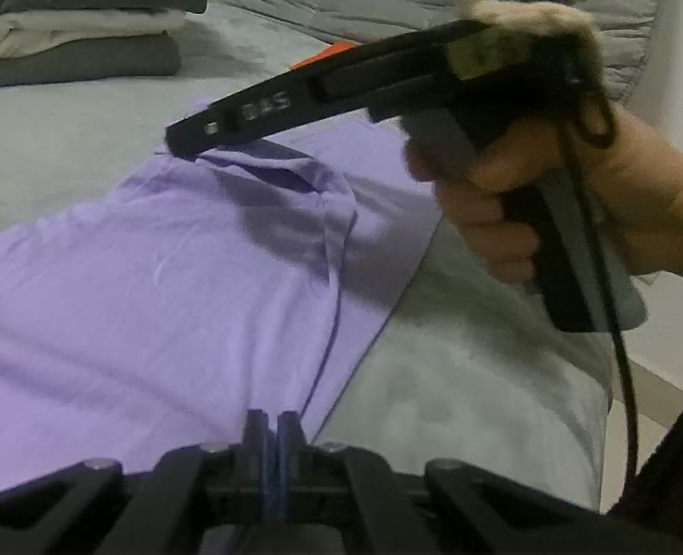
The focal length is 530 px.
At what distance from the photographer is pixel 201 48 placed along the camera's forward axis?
1.648ft

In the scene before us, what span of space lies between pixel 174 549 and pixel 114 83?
0.398 m

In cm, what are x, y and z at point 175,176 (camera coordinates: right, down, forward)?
(-8.2, -5.1, 25.1)

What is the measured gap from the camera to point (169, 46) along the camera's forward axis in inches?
16.03

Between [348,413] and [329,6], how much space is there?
1.977 feet

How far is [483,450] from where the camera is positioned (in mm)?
172

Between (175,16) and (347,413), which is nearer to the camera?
(347,413)

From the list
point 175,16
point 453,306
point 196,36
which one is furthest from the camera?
point 196,36

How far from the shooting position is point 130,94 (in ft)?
1.184

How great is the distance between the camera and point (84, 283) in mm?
177

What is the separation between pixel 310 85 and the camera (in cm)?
16.2

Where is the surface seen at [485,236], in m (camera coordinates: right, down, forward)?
(0.058, -0.017, 0.204)

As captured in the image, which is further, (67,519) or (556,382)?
(556,382)

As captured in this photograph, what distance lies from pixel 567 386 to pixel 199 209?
185 millimetres

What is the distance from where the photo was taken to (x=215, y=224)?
23.1 centimetres

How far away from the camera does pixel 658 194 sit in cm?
17.4

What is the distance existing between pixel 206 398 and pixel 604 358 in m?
0.199
